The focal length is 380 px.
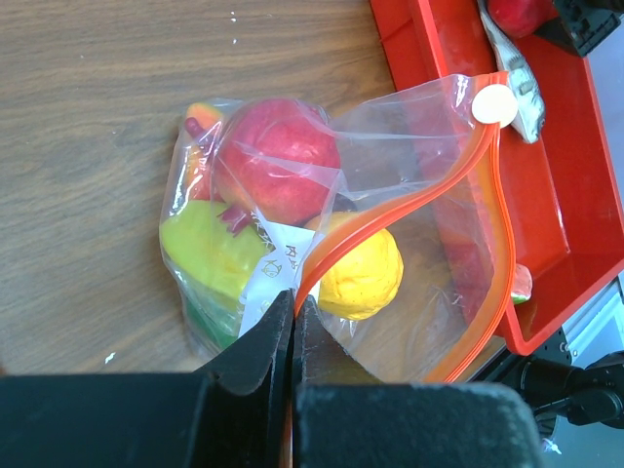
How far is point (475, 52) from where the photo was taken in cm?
49.4

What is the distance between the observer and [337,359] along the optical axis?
0.273 ft

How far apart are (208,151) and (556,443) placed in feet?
1.975

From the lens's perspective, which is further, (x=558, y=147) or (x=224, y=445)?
(x=558, y=147)

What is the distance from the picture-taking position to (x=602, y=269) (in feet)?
1.637

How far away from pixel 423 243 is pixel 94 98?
343mm

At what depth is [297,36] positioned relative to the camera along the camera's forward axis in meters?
0.369

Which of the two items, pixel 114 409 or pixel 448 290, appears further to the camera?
pixel 448 290

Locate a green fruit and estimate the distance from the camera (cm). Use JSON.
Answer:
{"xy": [209, 250], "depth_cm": 22.8}

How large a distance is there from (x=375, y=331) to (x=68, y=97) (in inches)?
13.19

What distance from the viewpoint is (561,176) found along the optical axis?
0.553 meters

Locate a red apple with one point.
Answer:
(277, 161)

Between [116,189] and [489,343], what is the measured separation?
451 mm

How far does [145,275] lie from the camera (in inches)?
11.45

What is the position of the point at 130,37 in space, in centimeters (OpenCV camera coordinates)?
(-14.7, -15.6, 29.4)

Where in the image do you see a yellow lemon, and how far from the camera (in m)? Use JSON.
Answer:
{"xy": [362, 278], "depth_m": 0.215}

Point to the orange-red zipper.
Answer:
(507, 223)

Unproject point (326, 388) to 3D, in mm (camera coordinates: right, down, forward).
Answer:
(1, 13, 33)

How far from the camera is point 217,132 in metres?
0.277

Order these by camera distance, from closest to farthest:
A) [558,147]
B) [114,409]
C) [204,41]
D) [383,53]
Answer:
1. [114,409]
2. [204,41]
3. [383,53]
4. [558,147]

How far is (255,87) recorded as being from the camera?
34.4cm
